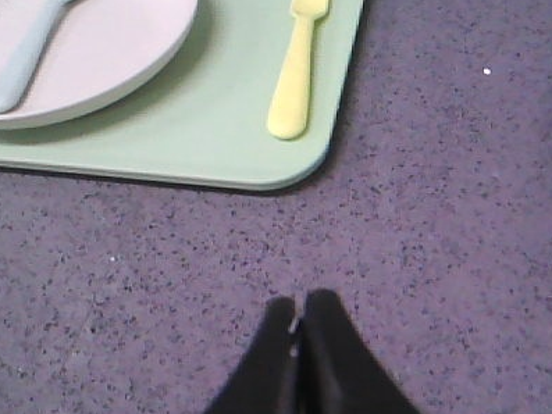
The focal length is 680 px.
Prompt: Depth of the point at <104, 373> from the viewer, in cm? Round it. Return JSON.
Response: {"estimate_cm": 31}

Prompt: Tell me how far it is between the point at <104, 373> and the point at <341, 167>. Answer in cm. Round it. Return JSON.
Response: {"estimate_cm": 15}

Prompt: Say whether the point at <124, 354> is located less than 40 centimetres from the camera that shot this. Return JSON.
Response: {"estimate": true}

